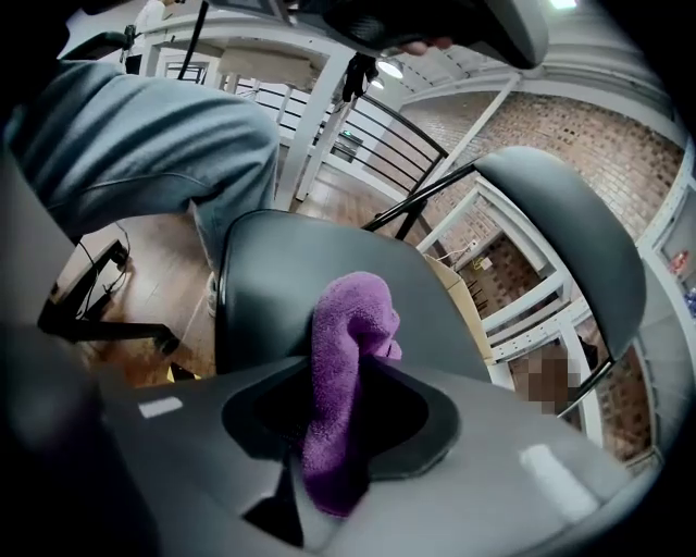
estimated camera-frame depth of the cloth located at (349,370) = 7.4 centimetres
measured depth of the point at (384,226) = 138.9 centimetres
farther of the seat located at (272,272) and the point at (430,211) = the point at (430,211)
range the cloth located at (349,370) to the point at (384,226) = 143.8 centimetres
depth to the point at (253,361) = 9.4 centimetres
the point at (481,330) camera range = 54.0 centimetres
